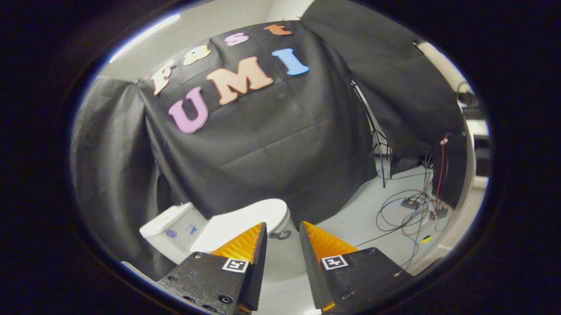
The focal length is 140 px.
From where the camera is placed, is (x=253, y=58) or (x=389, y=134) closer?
(x=253, y=58)

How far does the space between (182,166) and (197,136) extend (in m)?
0.248

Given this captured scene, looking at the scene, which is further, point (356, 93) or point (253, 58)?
point (356, 93)

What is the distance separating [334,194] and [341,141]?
39.7cm

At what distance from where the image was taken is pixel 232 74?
66.9 centimetres

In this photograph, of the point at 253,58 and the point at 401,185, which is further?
the point at 401,185

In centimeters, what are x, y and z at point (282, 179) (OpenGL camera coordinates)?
(-1.5, -12.1, -80.2)

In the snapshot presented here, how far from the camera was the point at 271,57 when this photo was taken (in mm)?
666

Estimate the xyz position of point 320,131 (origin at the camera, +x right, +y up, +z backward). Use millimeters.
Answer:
(202, 188, -772)

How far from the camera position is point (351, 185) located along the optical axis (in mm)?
919

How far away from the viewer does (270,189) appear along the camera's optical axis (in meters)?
0.807

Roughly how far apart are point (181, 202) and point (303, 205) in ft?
2.704

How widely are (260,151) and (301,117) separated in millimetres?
318

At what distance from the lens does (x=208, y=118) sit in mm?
715

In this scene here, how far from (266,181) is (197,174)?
439 mm

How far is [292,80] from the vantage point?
715 millimetres

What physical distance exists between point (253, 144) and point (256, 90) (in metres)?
0.365

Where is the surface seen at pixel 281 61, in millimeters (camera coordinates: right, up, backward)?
(-19, 731, -677)

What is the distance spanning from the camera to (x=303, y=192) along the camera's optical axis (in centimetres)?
83.6

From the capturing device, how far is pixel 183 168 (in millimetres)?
734

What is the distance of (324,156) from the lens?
2.635ft
